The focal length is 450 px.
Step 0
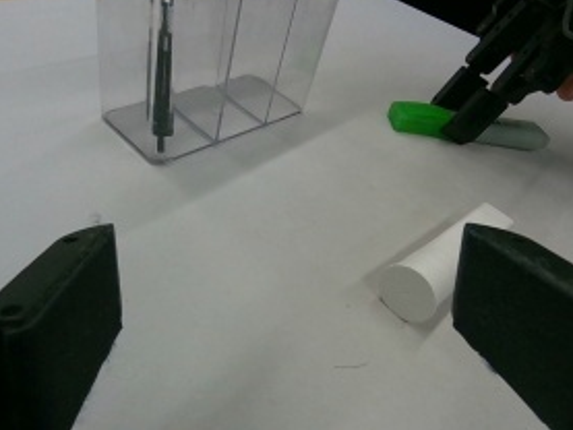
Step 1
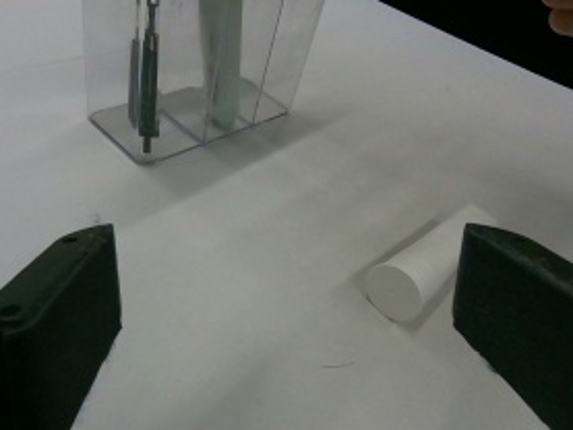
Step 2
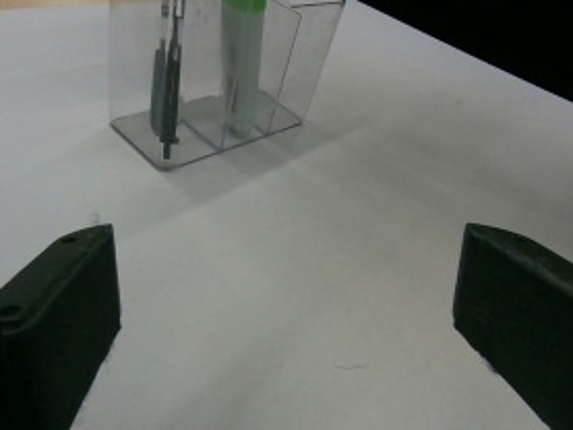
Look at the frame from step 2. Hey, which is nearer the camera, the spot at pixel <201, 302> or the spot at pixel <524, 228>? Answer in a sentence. The spot at pixel <201, 302> is in front.
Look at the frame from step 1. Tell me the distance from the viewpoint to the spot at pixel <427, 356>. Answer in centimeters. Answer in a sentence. It's roughly 19.5 cm from the lens.
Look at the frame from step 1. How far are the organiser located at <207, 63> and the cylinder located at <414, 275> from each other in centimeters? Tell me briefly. About 14.1 cm apart.
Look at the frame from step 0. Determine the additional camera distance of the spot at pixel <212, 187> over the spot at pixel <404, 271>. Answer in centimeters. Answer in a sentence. The spot at pixel <212, 187> is 4.4 cm farther back.
